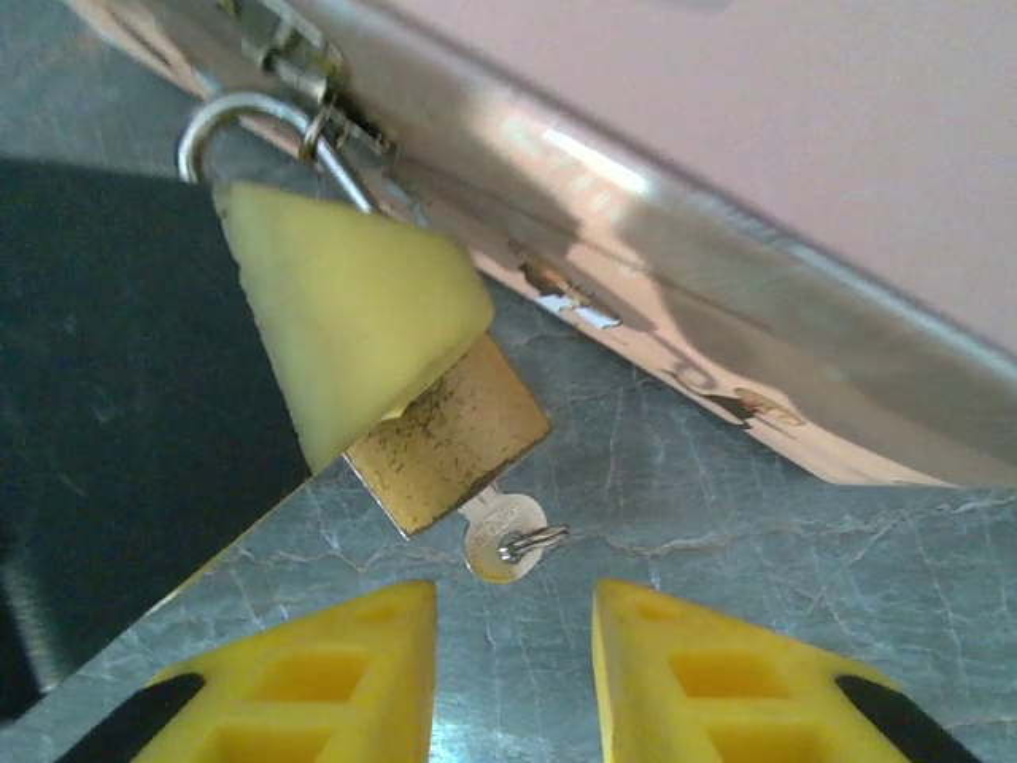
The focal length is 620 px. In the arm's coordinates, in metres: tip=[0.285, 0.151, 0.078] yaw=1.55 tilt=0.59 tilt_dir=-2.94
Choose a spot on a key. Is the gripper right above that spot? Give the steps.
Key: pixel (506, 533)
Going straight down, the gripper lands at: (552, 547)
Offset right in the picture ~ -0.011 m
Offset up in the picture ~ 0.004 m
Picture right, in the arm's axes = (cos(yaw), sin(yaw)) = (cos(1.55), sin(1.55)) = (0.021, 1.000)
Picture up, in the arm's axes = (-sin(yaw), cos(yaw)) = (-1.000, 0.021)
Move = offset right * picture right + offset up * picture up = -0.011 * (0.021, 1.000) + 0.004 * (-1.000, 0.021) = (-0.004, -0.011) m
New position = tip + move = (0.285, 0.151) + (-0.004, -0.011) = (0.281, 0.140) m
Distance to move = sqrt((-0.004)**2 + (-0.011)**2) = 0.012 m
Lined up (within 0.02 m)? 0.012 < 0.02, so yes
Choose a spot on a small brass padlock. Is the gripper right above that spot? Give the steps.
Small brass padlock: pixel (453, 429)
Going straight down, the gripper lands at: (552, 547)
Offset right in the picture ~ -0.010 m
Offset up in the picture ~ 0.027 m
Picture right, in the arm's axes = (cos(yaw), sin(yaw)) = (cos(1.55), sin(1.55)) = (0.021, 1.000)
Picture up, in the arm's axes = (-sin(yaw), cos(yaw)) = (-1.000, 0.021)
Move = offset right * picture right + offset up * picture up = -0.010 * (0.021, 1.000) + 0.027 * (-1.000, 0.021) = (-0.027, -0.009) m
New position = tip + move = (0.285, 0.151) + (-0.027, -0.009) = (0.258, 0.142) m
Distance to move = sqrt((-0.027)**2 + (-0.009)**2) = 0.028 m
Lined up (within 0.02 m)? 0.028 >= 0.02, so no
